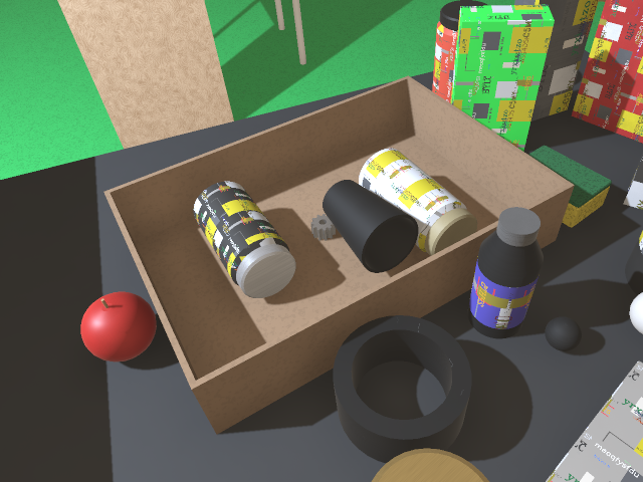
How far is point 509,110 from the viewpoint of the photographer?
0.594 m

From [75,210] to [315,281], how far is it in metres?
0.321

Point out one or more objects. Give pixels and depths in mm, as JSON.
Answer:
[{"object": "jar", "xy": [244, 240], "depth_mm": 479}, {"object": "bottle", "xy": [505, 274], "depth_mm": 395}]

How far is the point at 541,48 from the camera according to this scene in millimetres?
537

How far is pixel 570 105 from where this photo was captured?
69.5 cm

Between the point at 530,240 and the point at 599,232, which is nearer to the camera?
the point at 530,240

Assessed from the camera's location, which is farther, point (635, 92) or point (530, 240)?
point (635, 92)

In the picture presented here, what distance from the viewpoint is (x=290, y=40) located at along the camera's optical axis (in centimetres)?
242.1

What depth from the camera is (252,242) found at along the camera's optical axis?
18.71 inches

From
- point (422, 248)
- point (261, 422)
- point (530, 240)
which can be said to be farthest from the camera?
point (422, 248)

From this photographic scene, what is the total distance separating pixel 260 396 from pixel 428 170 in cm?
34.4

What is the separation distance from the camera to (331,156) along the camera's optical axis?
2.132ft

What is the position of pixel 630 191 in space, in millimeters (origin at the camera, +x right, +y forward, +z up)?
(332, 541, 53)

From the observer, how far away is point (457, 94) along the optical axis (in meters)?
0.589

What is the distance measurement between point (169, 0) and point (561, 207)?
4.877ft

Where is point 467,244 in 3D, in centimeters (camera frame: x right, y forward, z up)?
(12.6, 44.0, -0.3)

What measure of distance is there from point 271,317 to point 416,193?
18.5cm

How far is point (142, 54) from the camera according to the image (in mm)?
1680
